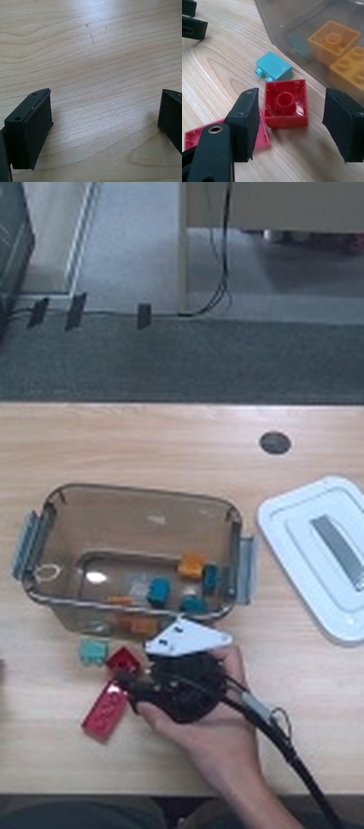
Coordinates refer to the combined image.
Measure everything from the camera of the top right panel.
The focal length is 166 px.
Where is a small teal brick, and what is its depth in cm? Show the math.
Pixel: (273, 66)
Opposite edges: (266, 81), (281, 58)
Apparent size = sqrt((281 - 266)**2 + (81 - 58)**2) = 27 px
Real size ~ 2.6 cm
Distance from the camera = focal length * real size / apparent size = 166 * 2.6 / 27 = 16.0 cm
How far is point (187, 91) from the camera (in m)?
0.173
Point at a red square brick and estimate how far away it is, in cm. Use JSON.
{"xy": [286, 103], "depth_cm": 12.7}
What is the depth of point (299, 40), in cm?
18.4
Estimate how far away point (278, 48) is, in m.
0.184
